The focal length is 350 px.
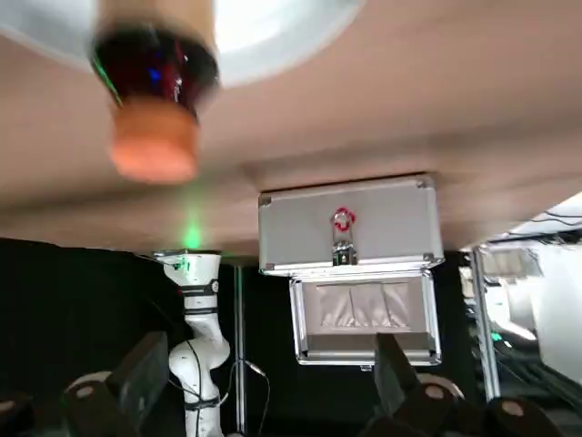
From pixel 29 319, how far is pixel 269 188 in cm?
73.5

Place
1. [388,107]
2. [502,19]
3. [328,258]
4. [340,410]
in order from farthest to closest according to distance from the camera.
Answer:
[340,410] > [328,258] > [388,107] > [502,19]

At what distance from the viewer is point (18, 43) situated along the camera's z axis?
203 millimetres

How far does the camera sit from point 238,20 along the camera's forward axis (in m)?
0.19

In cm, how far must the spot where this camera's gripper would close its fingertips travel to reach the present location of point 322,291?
51.9

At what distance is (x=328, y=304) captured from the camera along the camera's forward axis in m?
0.66

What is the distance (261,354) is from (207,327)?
529 millimetres

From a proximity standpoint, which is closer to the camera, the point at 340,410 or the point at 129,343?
the point at 129,343

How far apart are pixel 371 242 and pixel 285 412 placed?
134.5 cm

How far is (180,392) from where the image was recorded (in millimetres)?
1141

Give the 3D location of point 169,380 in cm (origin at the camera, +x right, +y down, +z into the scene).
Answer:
(-38.8, 49.4, 110.6)

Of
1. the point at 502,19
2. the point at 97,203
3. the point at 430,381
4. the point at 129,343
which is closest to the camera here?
the point at 430,381

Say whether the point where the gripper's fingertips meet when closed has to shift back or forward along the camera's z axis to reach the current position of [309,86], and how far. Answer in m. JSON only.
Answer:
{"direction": "forward", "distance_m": 0.105}

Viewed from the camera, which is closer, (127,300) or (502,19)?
(502,19)

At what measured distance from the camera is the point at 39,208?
0.56 m

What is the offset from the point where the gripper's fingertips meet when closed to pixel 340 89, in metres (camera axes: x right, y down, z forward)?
(0.045, -0.152, 0.111)

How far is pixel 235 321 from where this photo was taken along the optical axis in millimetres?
1679

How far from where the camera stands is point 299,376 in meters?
1.54

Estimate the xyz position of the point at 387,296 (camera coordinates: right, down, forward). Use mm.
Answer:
(170, 130, 630)

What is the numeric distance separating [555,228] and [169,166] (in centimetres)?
126.7

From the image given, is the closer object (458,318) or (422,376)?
(422,376)

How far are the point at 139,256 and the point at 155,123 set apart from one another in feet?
3.77

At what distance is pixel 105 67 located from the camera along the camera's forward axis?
0.12m

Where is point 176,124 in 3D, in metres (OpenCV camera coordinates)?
(-0.039, -0.033, 0.118)

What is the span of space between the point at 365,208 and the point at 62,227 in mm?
611

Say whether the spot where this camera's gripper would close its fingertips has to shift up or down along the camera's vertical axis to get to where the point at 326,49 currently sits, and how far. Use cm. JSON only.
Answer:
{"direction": "up", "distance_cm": 16.0}

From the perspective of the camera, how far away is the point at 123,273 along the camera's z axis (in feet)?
3.60
